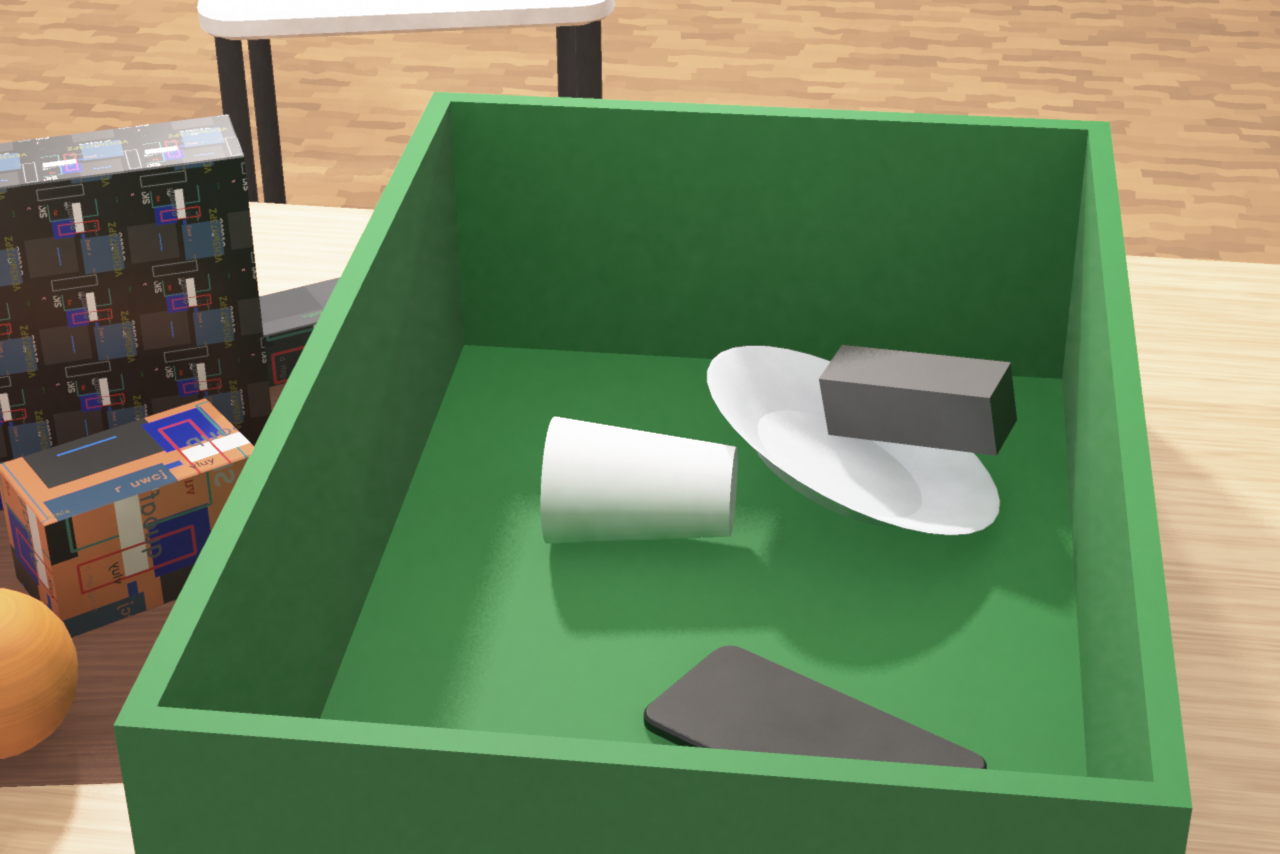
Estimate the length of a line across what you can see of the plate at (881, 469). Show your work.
True span ~ 17.4 cm
Edge pixels: (712, 362), (976, 530)
Apparent span = sqrt((976 - 712)**2 + (530 - 362)**2) = 313 px
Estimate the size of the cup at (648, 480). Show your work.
True span ~ 10.4 cm
Edge pixels: (541, 480), (736, 480)
Apparent span = 736 - 541 = 195 px
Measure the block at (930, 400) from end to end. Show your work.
True span ~ 10.9 cm
Edge pixels: (820, 389), (1015, 410)
Apparent span = sqrt((1015 - 820)**2 + (410 - 389)**2) = 196 px
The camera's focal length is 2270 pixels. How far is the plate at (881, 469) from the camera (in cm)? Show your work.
Depth = focal length * true span / apparent span = 2270 * 17.4 / 313 = 126.2 cm
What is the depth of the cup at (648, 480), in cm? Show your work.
Depth = focal length * true span / apparent span = 2270 * 10.4 / 195 = 121.1 cm
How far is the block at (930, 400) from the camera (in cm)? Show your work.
Depth = focal length * true span / apparent span = 2270 * 10.9 / 196 = 126.2 cm
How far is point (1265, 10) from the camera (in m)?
3.58
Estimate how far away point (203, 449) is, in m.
1.20
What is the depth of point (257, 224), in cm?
159.2
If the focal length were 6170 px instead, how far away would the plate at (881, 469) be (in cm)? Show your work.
Depth = focal length * true span / apparent span = 6170 * 17.4 / 313 = 343.0 cm
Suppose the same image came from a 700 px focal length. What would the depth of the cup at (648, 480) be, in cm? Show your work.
Depth = focal length * true span / apparent span = 700 * 10.4 / 195 = 37.3 cm
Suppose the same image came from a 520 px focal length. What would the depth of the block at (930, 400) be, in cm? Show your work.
Depth = focal length * true span / apparent span = 520 * 10.9 / 196 = 28.9 cm
